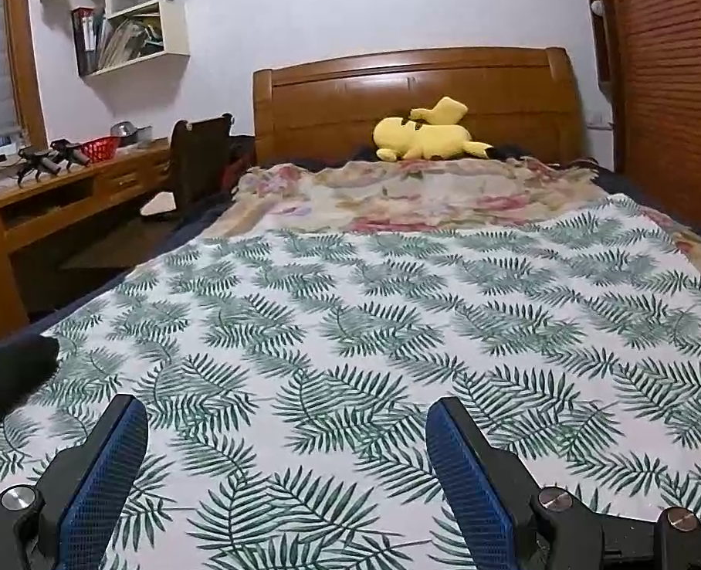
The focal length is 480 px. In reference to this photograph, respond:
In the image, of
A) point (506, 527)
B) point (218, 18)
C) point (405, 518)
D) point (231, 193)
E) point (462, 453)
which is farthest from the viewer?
point (218, 18)

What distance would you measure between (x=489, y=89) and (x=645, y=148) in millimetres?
688

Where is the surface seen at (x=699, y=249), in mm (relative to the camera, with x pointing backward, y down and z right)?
(-664, -57, 608)

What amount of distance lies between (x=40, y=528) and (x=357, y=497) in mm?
256

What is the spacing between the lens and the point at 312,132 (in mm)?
1978

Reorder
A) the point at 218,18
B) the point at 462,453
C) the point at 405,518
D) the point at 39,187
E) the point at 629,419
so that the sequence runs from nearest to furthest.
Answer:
the point at 462,453 → the point at 405,518 → the point at 629,419 → the point at 39,187 → the point at 218,18

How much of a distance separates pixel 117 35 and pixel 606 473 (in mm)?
2372

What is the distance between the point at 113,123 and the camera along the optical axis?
2.14 m

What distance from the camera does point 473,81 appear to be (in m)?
1.83

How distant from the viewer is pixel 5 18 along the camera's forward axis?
1.40 m

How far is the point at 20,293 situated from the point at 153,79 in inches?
53.57

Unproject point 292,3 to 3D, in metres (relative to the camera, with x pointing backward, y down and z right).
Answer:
(-1.889, -1.268, -0.225)

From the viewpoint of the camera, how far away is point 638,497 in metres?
0.26

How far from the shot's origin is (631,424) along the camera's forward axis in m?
0.33

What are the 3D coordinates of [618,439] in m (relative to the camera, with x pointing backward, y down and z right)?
(-0.321, 0.119, 0.214)

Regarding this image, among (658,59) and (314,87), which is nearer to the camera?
(658,59)

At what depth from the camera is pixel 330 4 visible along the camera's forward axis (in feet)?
6.14

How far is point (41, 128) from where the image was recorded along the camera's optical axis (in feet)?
5.40

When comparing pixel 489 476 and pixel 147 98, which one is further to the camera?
pixel 147 98

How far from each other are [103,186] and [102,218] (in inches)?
6.18

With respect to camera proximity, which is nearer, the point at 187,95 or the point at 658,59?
the point at 658,59

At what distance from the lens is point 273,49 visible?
1.97 meters

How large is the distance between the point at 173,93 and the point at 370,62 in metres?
0.97
